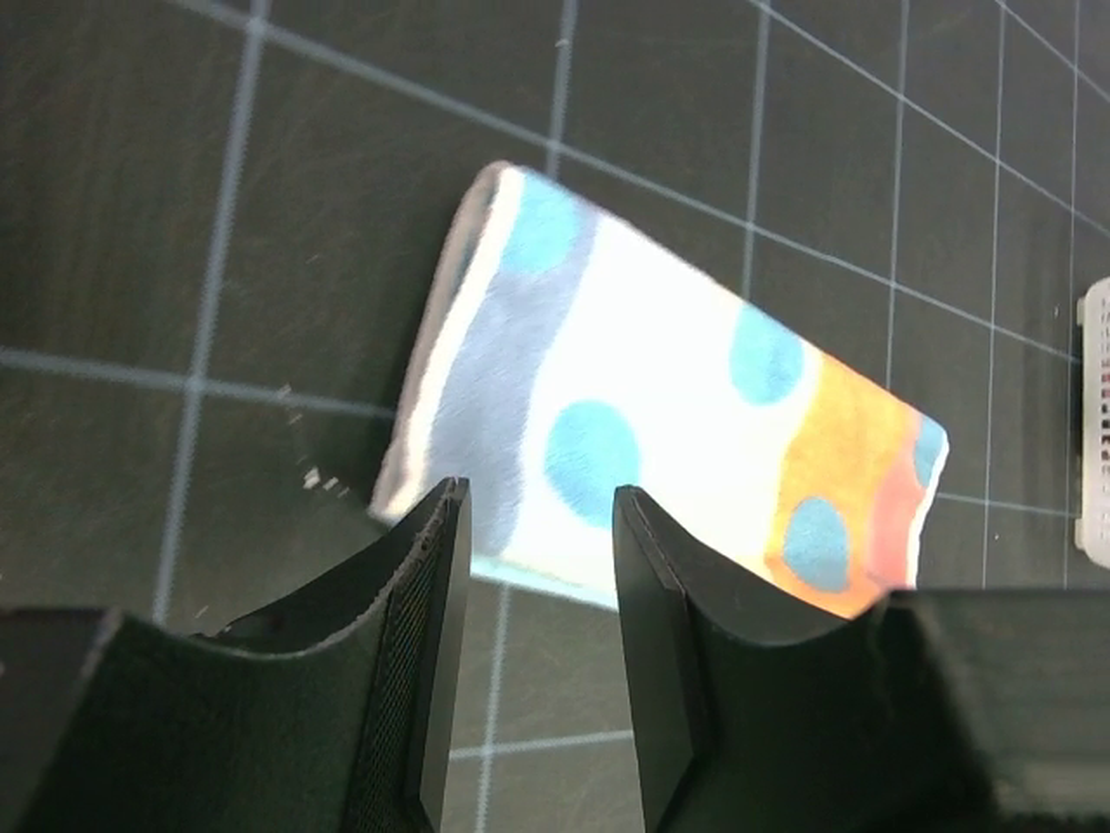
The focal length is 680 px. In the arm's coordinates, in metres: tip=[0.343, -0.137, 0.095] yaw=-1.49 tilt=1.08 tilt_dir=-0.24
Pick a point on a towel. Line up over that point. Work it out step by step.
Towel: pixel (583, 365)
Where the gripper would land: (414, 501)
Offset right in the picture ≈ 0.049 m
Offset up in the picture ≈ 0.045 m
Picture right, in the arm's axes = (cos(yaw), sin(yaw)) = (cos(-1.49), sin(-1.49)) = (0.081, -0.997)
Picture up, in the arm's axes = (-sin(yaw), cos(yaw)) = (0.997, 0.081)
Move = offset right · picture right + offset up · picture up = 0.049 · (0.081, -0.997) + 0.045 · (0.997, 0.081) = (0.049, -0.045) m
New position = tip + move = (0.343, -0.137) + (0.049, -0.045) = (0.392, -0.182) m
Length of the move = √(0.049² + (-0.045)²) = 0.067 m
Already lined up (within 0.02 m)? 0.067 ≥ 0.02, so no
